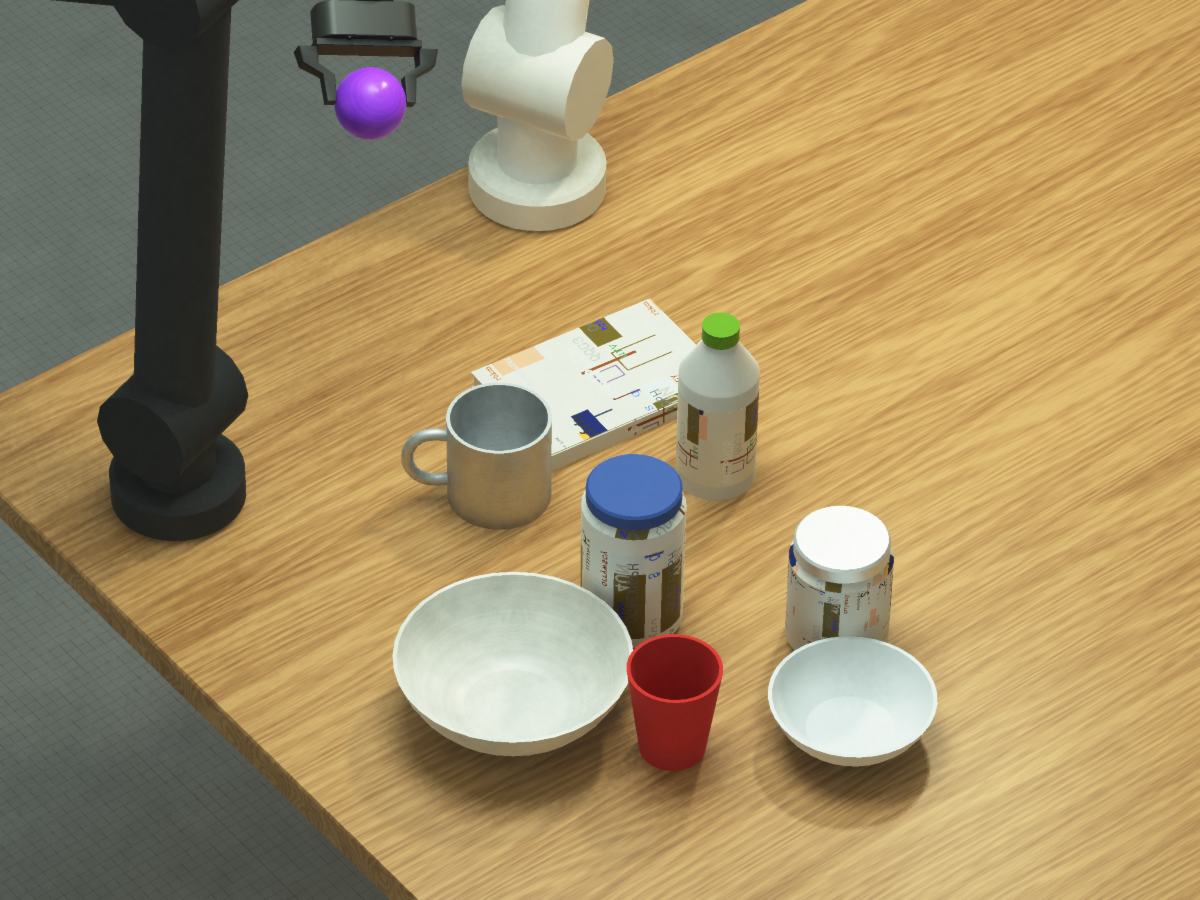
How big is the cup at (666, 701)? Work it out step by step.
True size ≈ 10.1 cm
Edge pixels: (652, 765), (682, 635)
Size in the image = √((682 − 652)² + (765 − 635)²) = 133 px
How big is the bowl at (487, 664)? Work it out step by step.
True size ≈ 17.8 cm
Edge pixels: (393, 664), (626, 664)
Size in the image = 626 − 393 = 233 px
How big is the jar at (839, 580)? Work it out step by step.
True size ≈ 10.0 cm
Edge pixels: (837, 636), (844, 506)
Size in the image = √((844 − 837)² + (636 − 506)²) = 130 px
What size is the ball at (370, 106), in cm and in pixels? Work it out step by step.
True size ≈ 5.6 cm
Edge pixels: (370, 67), (370, 139)
Size in the image = 139 − 67 = 72 px
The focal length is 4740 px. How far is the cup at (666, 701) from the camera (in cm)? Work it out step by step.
Distance = focal length × true size / size in the image = 4740 × 10.1 / 133 = 360.0 cm
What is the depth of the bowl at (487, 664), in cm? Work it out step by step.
Distance = focal length × true size / size in the image = 4740 × 17.8 / 233 = 362.1 cm
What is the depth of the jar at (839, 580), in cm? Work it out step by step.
Distance = focal length × true size / size in the image = 4740 × 10.0 / 130 = 364.6 cm
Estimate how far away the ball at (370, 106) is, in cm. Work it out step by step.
Distance = focal length × true size / size in the image = 4740 × 5.6 / 72 = 368.7 cm
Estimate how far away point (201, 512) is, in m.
3.76
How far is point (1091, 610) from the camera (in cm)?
373.1
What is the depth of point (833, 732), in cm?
362.4
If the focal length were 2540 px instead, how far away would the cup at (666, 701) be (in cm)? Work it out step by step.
Distance = focal length × true size / size in the image = 2540 × 10.1 / 133 = 192.9 cm
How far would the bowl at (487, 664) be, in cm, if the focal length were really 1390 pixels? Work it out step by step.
Distance = focal length × true size / size in the image = 1390 × 17.8 / 233 = 106.2 cm
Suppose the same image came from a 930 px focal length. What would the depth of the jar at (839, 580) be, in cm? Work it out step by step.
Distance = focal length × true size / size in the image = 930 × 10.0 / 130 = 71.5 cm
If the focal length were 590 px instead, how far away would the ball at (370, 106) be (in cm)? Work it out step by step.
Distance = focal length × true size / size in the image = 590 × 5.6 / 72 = 45.9 cm
